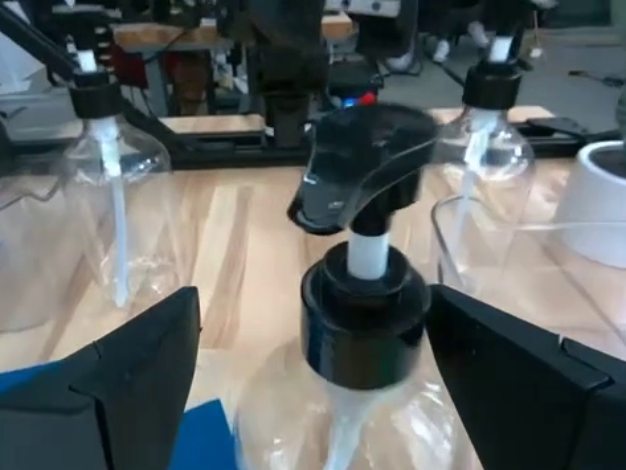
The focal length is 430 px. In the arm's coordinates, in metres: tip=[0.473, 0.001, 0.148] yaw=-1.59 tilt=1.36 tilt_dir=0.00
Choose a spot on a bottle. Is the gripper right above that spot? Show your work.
Bottle: at (359, 383)
Spot straight below the gripper: (323, 308)
Error right in the image ≈ 0.006 m
Error up in the image ≈ -0.017 m
Image right, in the arm's axes = (cos(yaw), sin(yaw)) = (cos(-1.59), sin(-1.59)) = (-0.019, -1.000)
Image up, in the arm's axes = (-sin(yaw), cos(yaw)) = (1.000, -0.019)
Move = error right * image right + error up * image up = 0.006 * (-0.019, -1.000) + (-0.017) * (1.000, -0.019) = (-0.017, -0.006) m
Goal = tip + move = (0.473, 0.001) + (-0.017, -0.006) = (0.456, -0.005) m
Length of the move = sqrt((-0.017)^2 + (-0.006)^2) = 0.018 m
Lined up (within 0.02 m)? 0.018 < 0.02, so yes
